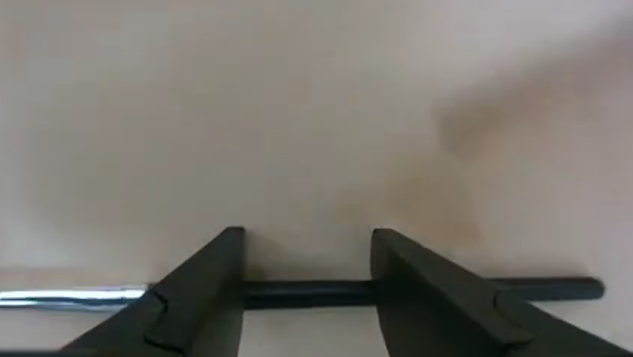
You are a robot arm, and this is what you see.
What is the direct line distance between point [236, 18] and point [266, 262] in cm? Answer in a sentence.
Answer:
The distance from point [236, 18] to point [266, 262] is 5.1 cm.
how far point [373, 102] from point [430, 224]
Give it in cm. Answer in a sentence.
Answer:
Between point [373, 102] and point [430, 224], the distance is 3.1 cm.
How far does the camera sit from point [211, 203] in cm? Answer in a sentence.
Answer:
Point [211, 203] appears at a camera distance of 9.9 cm.
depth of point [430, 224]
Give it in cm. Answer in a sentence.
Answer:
Along the camera's viewing axis, point [430, 224] is 10.8 cm out.
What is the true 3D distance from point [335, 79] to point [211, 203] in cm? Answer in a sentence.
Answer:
distance from point [335, 79] to point [211, 203] is roughly 3.5 cm
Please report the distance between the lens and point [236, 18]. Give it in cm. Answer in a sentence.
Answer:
From the lens, point [236, 18] is about 8.5 cm away.
